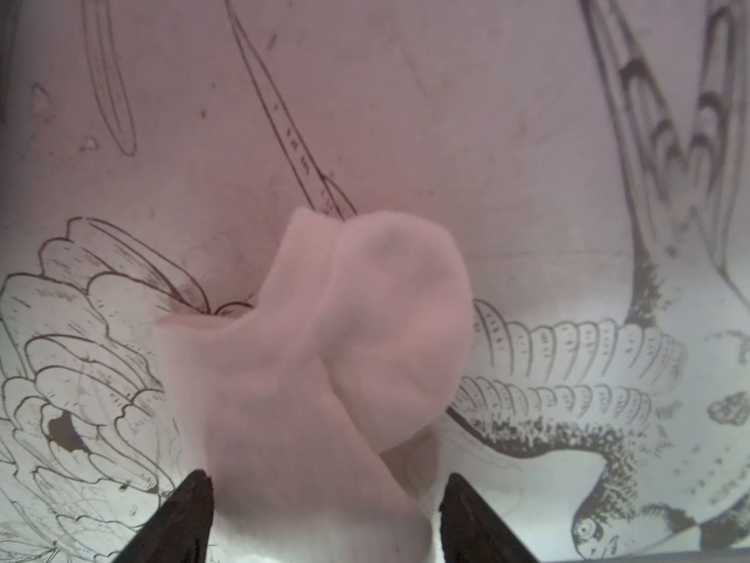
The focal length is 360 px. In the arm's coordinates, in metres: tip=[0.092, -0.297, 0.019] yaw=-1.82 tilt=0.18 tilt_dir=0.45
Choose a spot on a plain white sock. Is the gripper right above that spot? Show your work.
Plain white sock: at (331, 351)
Spot straight below the gripper: (327, 493)
Gap right in the image ≈ 0.002 m
Gap up in the image ≈ 0.041 m
Image right, in the arm's axes = (cos(yaw), sin(yaw)) = (cos(-1.82), sin(-1.82)) = (-0.247, -0.969)
Image up, in the arm's axes = (-sin(yaw), cos(yaw)) = (0.969, -0.247)
Move = gap right · image right + gap up · image up = 0.002 · (-0.247, -0.969) + 0.041 · (0.969, -0.247) = (0.039, -0.012) m
New position = tip + move = (0.092, -0.297) + (0.039, -0.012) = (0.131, -0.309) m
Distance to move = √(0.039² + (-0.012)²) = 0.041 m
Lined up (within 0.02 m)? 0.041 ≥ 0.02, so no
